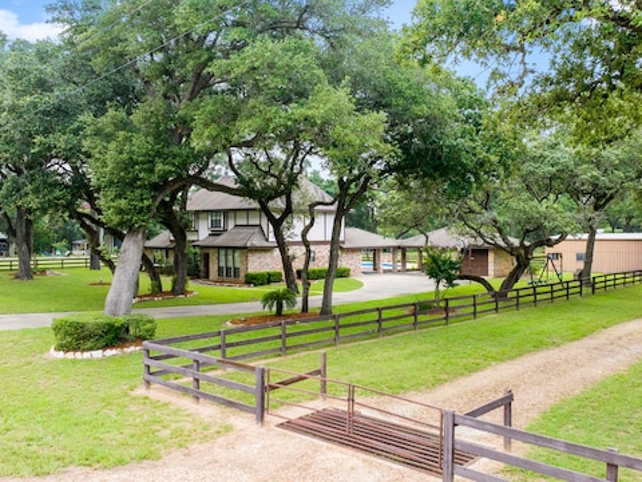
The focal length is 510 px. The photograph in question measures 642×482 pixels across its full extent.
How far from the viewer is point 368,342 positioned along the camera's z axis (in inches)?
583

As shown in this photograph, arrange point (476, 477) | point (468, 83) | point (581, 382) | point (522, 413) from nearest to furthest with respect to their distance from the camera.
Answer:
point (476, 477) → point (522, 413) → point (581, 382) → point (468, 83)

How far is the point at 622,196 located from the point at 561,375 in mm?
18973

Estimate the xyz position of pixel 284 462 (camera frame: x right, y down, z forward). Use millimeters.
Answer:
(-476, 2872, 6673)

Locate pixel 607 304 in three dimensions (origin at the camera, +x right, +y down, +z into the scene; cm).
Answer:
(1317, 292, 2344)

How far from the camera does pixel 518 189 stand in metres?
23.2

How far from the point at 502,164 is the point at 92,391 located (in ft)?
45.9

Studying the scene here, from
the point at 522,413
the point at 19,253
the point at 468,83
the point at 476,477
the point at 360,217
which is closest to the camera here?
the point at 476,477

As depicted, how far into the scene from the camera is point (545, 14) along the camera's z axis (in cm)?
786

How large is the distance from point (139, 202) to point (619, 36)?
40.3 ft

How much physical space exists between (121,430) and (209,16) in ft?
33.1

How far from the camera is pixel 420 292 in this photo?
29.4 m

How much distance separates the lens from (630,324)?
18337 millimetres

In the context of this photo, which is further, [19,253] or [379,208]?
[19,253]

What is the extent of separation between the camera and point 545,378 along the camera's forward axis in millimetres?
11144

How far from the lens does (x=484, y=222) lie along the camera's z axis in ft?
73.3

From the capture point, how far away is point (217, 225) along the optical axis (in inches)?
1462

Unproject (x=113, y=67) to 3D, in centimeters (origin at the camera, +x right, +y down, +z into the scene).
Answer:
(-669, -558, 1662)

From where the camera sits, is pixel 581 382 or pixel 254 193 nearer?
pixel 581 382

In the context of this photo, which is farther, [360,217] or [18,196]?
[360,217]

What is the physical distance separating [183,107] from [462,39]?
28.6 ft

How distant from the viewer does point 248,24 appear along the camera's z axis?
14006 mm

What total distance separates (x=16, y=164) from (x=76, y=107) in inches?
165
